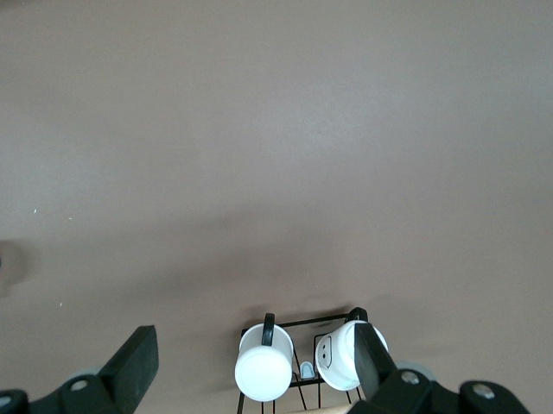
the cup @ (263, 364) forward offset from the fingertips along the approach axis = 0.318 m.
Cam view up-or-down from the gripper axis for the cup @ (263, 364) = Down.
